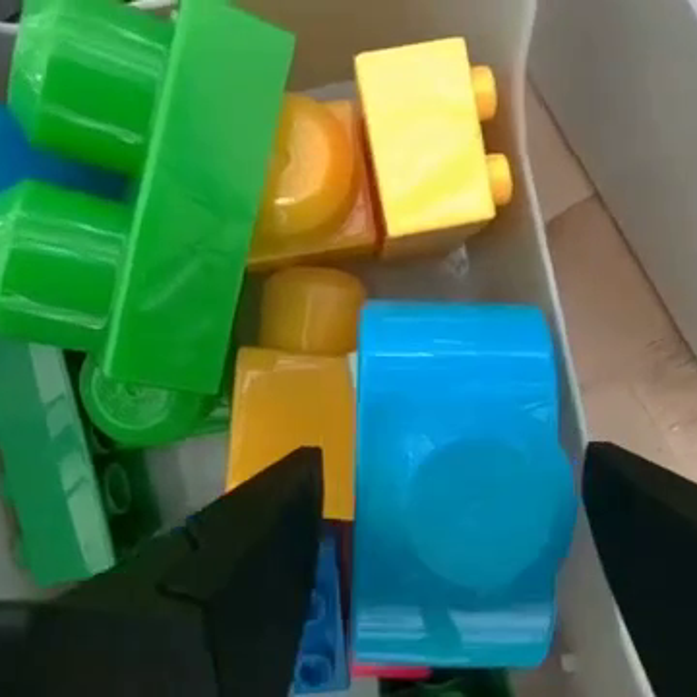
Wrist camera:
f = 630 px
To drop the large green studded block seen at (155, 194) out of the shot soonest, which way should the camera pan, right or left?
right
If someone who confuses left with right were asked to point at the object on the right here, which would they point at, the small yellow brick seen at (423, 134) or the large green studded block seen at (155, 194)?
the large green studded block
Would a line sliding down from the top of the photo reach the large green studded block seen at (155, 194) before the rounded light-blue plastic block seen at (457, 436)?
yes
Which vertical edge of the picture, left or right, is nearest to the rounded light-blue plastic block seen at (457, 436)?
right
